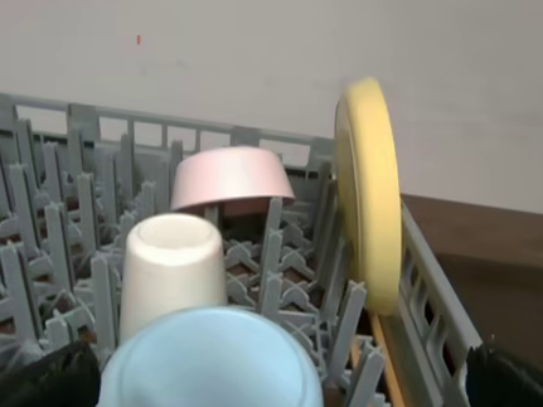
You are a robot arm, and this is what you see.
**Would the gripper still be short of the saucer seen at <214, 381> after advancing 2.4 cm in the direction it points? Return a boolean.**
true

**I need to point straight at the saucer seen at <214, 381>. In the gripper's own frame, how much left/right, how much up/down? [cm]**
left: 2.8 / down: 6.6

